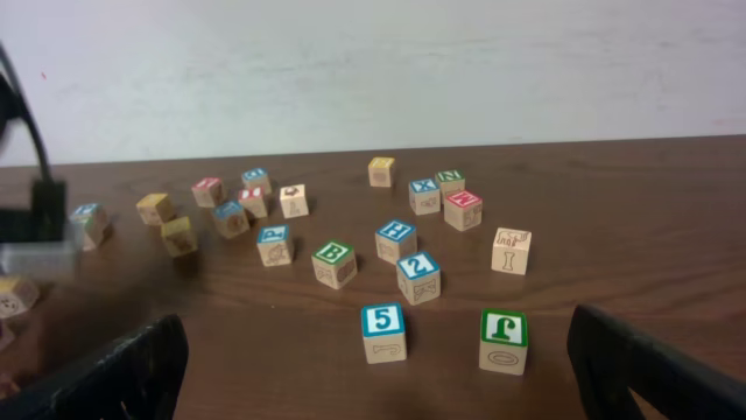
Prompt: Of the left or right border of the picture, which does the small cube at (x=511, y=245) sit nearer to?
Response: right

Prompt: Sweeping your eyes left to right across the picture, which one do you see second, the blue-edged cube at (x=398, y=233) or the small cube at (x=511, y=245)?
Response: the small cube

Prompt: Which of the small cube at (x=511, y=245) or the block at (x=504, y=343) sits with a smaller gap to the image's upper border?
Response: the small cube

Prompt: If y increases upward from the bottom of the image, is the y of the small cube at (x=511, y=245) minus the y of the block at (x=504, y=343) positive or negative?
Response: positive

